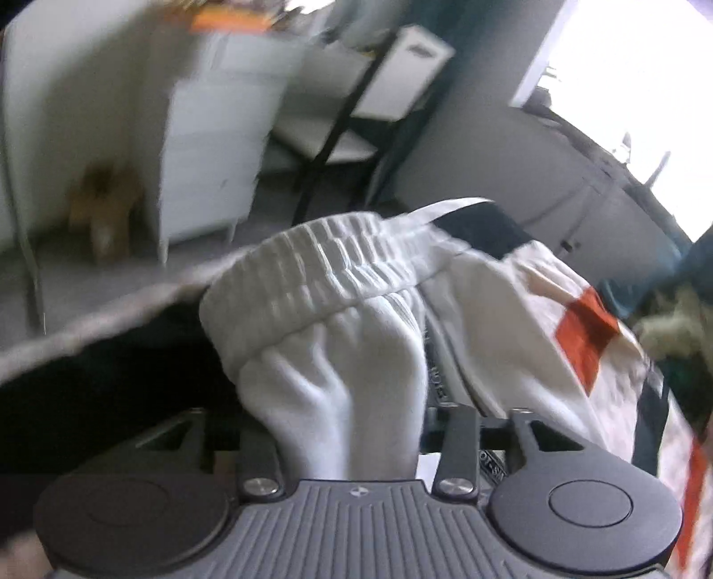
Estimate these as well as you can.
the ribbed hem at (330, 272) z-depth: 10.7 centimetres.
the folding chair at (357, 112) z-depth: 96.4 centimetres.
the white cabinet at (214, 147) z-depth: 84.1 centimetres.
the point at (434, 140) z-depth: 155.3 centimetres.
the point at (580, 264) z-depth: 131.1 centimetres.
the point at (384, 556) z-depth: 4.4 centimetres.
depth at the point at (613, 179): 109.8 centimetres.
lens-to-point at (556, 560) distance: 3.6 centimetres.
